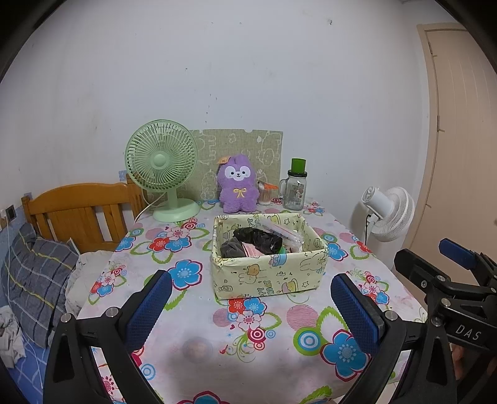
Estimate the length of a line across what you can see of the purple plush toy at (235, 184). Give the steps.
Real span: about 12.4 cm
Opposite edges: (220, 186), (255, 182)
Span in pixels = sqrt((255 - 220)^2 + (186 - 182)^2) = 35 px
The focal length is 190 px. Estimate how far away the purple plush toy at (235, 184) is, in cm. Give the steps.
Depth = focal length * real span / span in pixels = 190 * 12.4 / 35 = 67.3 cm
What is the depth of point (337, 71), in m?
0.605
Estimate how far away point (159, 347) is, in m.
0.218
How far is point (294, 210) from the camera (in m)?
0.697
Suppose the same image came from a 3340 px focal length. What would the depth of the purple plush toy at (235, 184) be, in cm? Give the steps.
Depth = focal length * real span / span in pixels = 3340 * 12.4 / 35 = 1183.3 cm
